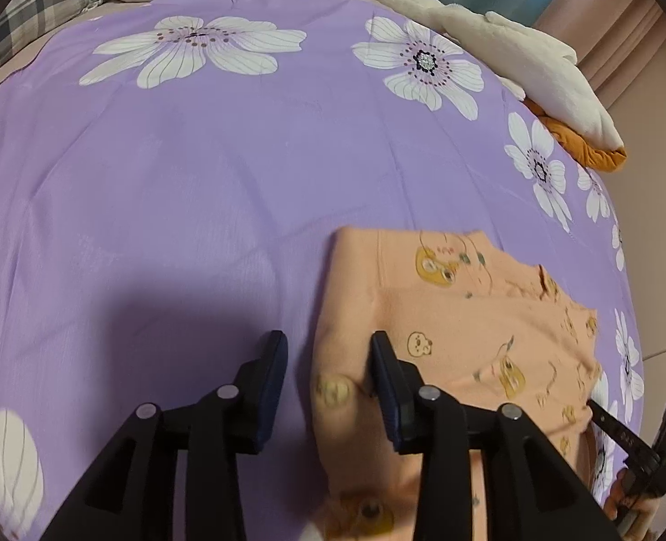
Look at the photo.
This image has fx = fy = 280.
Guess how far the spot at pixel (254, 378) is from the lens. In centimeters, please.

7.9 cm

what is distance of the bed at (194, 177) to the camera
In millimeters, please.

133 mm

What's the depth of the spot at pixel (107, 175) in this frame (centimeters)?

11.1 cm

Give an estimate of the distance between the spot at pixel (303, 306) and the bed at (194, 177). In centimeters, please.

9.1 cm

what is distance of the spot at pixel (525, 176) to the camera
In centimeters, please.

34.9 cm

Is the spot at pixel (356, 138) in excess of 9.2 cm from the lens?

yes

